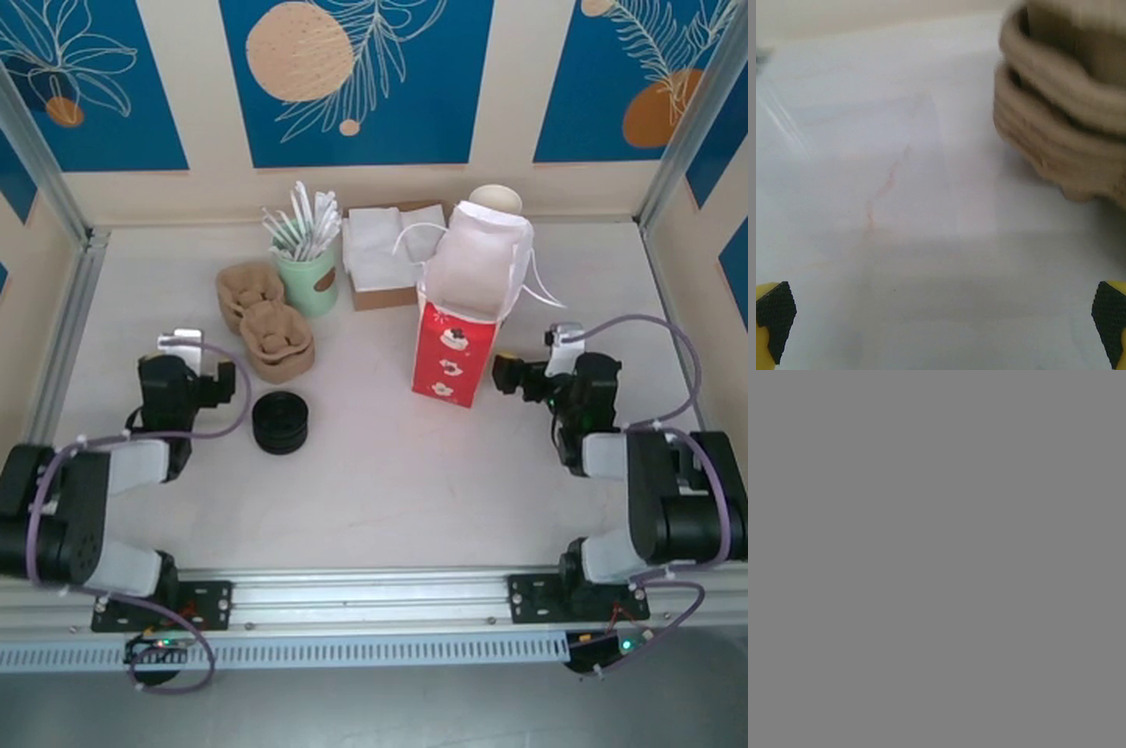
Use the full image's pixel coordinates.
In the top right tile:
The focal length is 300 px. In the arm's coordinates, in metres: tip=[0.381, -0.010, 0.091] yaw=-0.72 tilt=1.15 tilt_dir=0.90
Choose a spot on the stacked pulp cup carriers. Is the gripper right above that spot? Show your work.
Stacked pulp cup carriers: at (1090, 131)
Where the gripper would land: (960, 352)
Offset right in the picture ≈ 0.067 m
Offset up in the picture ≈ 0.068 m
Picture right, in the arm's axes = (cos(yaw), sin(yaw)) = (cos(-0.72), sin(-0.72)) = (0.752, -0.659)
Picture up, in the arm's axes = (-sin(yaw), cos(yaw)) = (0.659, 0.752)
Move = offset right × picture right + offset up × picture up = 0.067 × (0.752, -0.659) + 0.068 × (0.659, 0.752) = (0.095, 0.007) m
Goal = tip + move = (0.381, -0.010) + (0.095, 0.007) = (0.476, -0.003) m
Length of the move = √(0.095² + 0.007²) = 0.095 m
Lined up (within 0.02 m)? 0.095 ≥ 0.02, so no
